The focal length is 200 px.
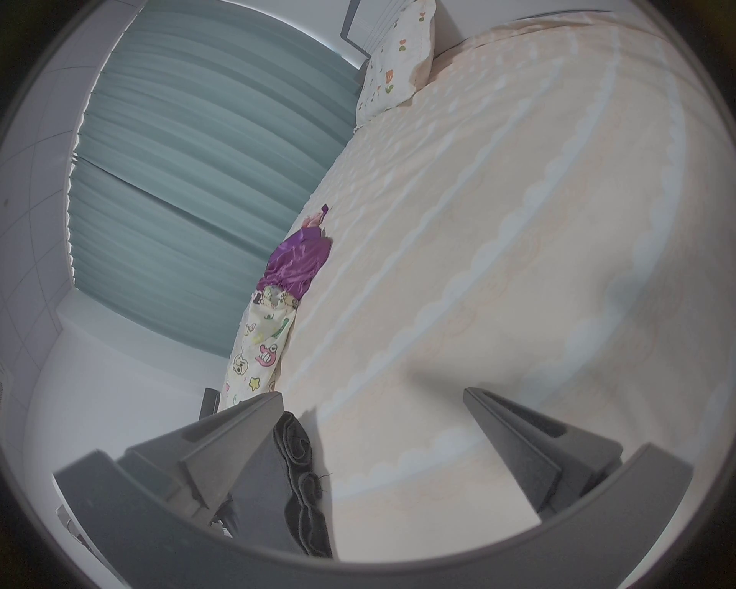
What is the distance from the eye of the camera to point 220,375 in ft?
6.787

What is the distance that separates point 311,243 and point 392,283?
9.01 inches

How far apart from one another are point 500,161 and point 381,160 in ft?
0.933

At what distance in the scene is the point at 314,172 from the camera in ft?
4.262

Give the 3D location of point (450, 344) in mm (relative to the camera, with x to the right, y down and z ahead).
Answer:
(51, 31, 115)

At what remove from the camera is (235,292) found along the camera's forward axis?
5.649 feet

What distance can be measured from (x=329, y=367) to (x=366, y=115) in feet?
3.230

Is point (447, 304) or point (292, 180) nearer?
point (447, 304)

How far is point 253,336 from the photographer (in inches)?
12.95

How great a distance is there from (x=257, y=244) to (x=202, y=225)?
501mm

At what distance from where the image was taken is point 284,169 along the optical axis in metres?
1.226

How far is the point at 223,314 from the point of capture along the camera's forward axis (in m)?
1.836

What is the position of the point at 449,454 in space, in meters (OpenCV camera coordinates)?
(0.044, 0.086, 0.084)

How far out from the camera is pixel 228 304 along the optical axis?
1.776 meters

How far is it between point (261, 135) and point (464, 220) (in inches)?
62.49

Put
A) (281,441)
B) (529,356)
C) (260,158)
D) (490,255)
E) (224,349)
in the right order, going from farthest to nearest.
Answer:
(224,349)
(260,158)
(281,441)
(490,255)
(529,356)

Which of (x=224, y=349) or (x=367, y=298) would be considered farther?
(x=224, y=349)

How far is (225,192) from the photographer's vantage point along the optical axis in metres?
1.190

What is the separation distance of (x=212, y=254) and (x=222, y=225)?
29.0cm

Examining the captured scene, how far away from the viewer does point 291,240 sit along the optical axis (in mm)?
416

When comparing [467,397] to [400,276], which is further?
[400,276]

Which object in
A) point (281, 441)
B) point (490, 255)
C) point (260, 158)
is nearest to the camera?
point (490, 255)

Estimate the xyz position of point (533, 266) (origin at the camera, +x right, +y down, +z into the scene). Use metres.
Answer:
(0.092, -0.016, 0.090)
